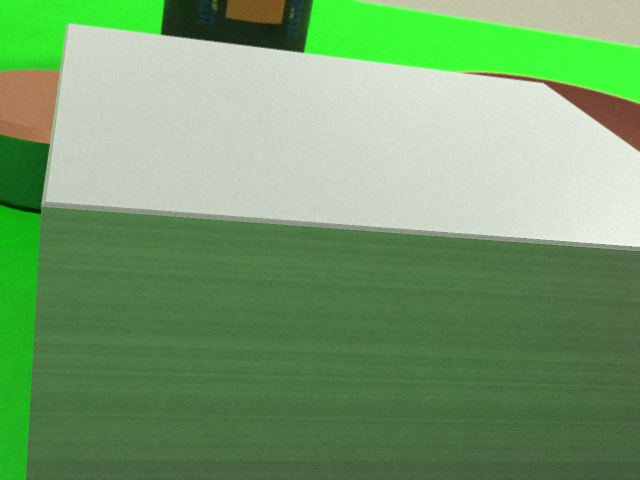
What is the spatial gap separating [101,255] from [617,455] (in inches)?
5.89

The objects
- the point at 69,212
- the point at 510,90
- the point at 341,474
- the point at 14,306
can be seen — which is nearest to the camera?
the point at 69,212

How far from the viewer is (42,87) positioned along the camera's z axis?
15.09 inches

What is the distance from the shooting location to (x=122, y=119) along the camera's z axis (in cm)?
23.4

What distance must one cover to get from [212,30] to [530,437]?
0.343 metres

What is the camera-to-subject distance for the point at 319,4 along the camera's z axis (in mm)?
843

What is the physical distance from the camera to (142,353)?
0.203 metres

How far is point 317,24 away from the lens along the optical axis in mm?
763

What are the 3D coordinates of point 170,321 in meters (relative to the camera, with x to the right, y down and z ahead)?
(-0.033, 0.018, 0.201)

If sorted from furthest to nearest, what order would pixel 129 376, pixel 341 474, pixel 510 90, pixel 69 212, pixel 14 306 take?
pixel 510 90, pixel 14 306, pixel 341 474, pixel 129 376, pixel 69 212

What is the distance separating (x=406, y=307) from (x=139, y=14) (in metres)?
0.527

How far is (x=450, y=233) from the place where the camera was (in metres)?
0.206

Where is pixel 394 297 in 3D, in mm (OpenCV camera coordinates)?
(17, 13, 210)

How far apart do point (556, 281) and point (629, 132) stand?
317mm

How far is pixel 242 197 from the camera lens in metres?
0.203

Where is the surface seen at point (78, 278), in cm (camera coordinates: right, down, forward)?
(-5.0, 0.8, 19.1)

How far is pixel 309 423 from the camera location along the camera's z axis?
0.726ft

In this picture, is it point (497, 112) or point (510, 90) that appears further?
point (510, 90)

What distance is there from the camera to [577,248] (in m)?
0.214

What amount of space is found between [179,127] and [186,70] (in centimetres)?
5.4

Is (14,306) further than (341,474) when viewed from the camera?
Yes

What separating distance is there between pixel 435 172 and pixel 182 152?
0.219 ft
